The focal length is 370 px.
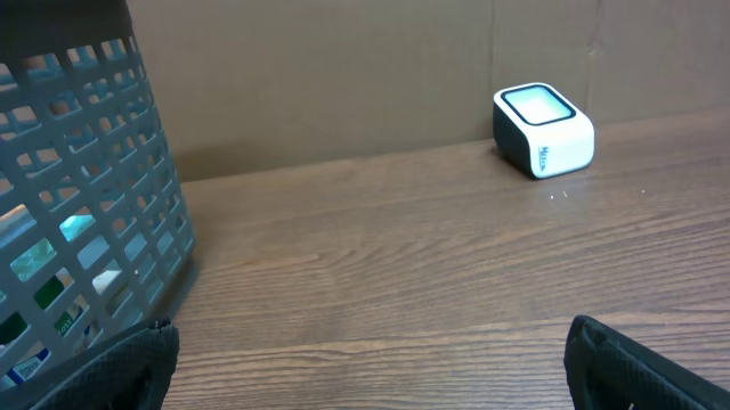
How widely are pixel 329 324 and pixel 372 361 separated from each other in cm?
5.6

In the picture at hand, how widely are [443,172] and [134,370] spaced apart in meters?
0.488

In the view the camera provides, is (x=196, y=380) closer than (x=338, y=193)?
Yes

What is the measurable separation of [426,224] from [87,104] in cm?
32.6

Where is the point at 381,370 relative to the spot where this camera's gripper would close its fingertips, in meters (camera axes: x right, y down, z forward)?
(0.013, 0.089, 0.179)

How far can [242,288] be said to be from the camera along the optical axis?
1.248ft

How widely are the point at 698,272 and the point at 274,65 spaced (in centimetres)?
56.5

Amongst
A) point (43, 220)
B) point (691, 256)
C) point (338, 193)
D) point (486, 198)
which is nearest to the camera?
point (43, 220)

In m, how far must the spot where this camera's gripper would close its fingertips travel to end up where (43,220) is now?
0.224

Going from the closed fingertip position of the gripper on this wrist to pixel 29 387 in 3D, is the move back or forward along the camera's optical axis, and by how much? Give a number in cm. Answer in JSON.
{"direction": "back", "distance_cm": 3.6}

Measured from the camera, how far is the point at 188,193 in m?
0.616

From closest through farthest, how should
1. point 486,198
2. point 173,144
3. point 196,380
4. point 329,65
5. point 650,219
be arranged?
point 196,380
point 650,219
point 486,198
point 329,65
point 173,144

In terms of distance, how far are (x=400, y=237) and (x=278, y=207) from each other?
0.636 ft

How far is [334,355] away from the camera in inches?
11.50

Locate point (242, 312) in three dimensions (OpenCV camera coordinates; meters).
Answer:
(-0.117, 0.101, 0.350)

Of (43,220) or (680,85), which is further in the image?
(680,85)

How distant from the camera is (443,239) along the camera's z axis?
397 millimetres

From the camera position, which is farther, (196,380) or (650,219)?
(650,219)

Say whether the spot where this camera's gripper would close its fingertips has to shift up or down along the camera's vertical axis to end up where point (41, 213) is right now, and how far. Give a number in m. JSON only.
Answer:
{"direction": "up", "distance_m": 0.029}

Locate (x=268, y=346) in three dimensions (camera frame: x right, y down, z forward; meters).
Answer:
(-0.082, 0.118, 0.310)

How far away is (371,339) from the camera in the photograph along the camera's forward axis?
29.9cm

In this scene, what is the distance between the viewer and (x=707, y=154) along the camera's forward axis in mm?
458

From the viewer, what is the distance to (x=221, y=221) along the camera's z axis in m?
0.512

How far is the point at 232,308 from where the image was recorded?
357 millimetres

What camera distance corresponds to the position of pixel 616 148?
1.672 feet

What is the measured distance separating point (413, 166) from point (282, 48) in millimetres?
266

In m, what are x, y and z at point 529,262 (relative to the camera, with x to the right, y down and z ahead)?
(0.154, 0.053, 0.347)
